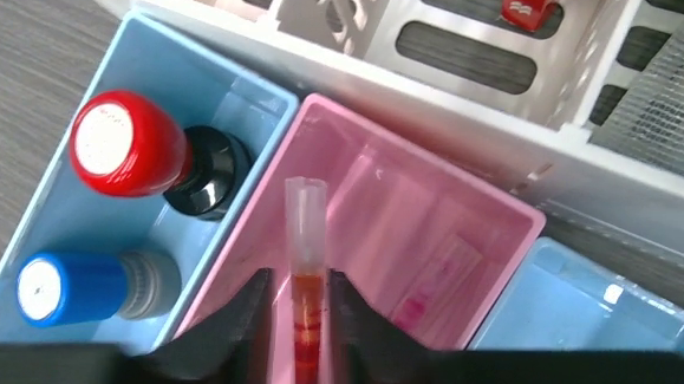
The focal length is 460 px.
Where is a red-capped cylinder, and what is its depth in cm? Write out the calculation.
Pixel: (129, 150)
Edges: (70, 143), (187, 143)
Apparent size = 187 - 70 = 117 px
Actual size ≈ 3.8 cm
Depth = focal length · actual size / apparent size = 460 · 3.8 / 117 = 14.9 cm
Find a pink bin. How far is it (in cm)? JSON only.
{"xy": [430, 240], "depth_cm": 18.9}
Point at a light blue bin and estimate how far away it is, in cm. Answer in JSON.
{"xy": [152, 62], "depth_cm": 17.2}
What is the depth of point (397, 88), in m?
0.113
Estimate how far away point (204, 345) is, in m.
0.086
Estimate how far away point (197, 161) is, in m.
0.184
